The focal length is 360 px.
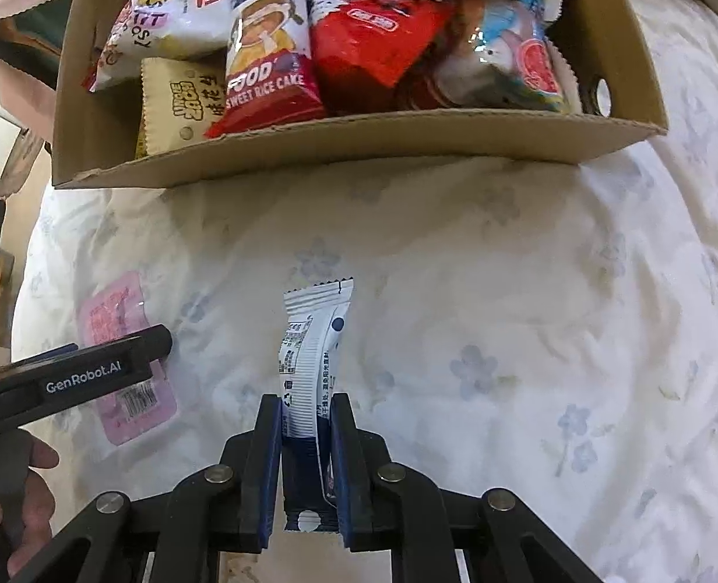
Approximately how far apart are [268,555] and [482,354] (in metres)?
0.140

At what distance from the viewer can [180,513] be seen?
2.14 inches

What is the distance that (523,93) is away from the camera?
0.118 metres

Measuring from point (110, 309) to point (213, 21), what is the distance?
194mm

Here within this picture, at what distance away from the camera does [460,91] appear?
0.136m

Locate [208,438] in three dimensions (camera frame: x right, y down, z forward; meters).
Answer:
(-0.076, 0.076, 0.162)

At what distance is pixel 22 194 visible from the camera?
1.243m

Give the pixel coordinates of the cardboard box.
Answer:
[377,142]

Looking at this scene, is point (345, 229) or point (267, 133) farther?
point (345, 229)

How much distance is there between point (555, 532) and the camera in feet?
0.374

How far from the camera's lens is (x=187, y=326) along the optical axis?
18.5 cm

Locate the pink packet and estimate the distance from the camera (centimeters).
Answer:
(111,311), 20.2 centimeters

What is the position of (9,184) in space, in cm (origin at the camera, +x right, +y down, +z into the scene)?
(-214.2, -74.4, 136.3)

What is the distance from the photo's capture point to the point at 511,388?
14.2 centimetres

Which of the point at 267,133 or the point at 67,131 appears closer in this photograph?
the point at 267,133

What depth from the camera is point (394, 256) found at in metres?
0.172

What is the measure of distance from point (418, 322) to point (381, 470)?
9.2cm

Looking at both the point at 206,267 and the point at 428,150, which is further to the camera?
the point at 206,267

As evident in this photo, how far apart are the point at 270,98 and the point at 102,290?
0.643ft
